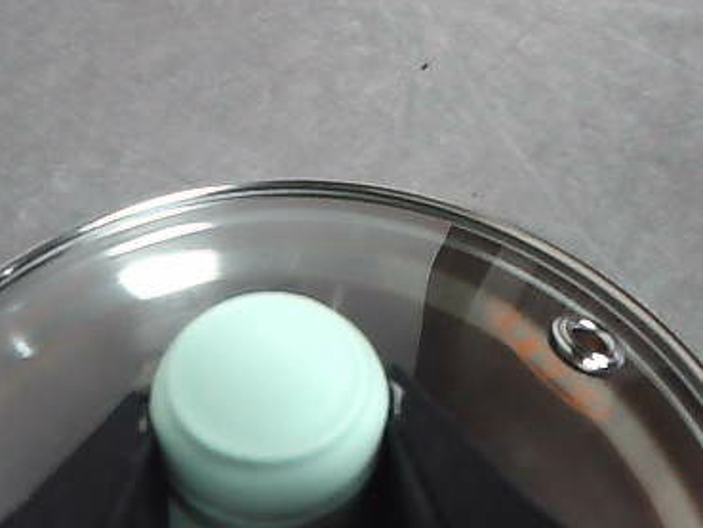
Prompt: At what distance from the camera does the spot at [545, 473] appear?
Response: 156 millimetres

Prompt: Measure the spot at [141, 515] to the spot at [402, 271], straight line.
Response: 92 millimetres

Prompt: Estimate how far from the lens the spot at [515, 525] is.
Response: 85 millimetres

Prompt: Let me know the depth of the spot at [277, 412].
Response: 104 millimetres

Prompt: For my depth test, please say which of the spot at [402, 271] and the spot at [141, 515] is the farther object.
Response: The spot at [402, 271]

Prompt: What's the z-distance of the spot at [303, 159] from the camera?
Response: 398 millimetres

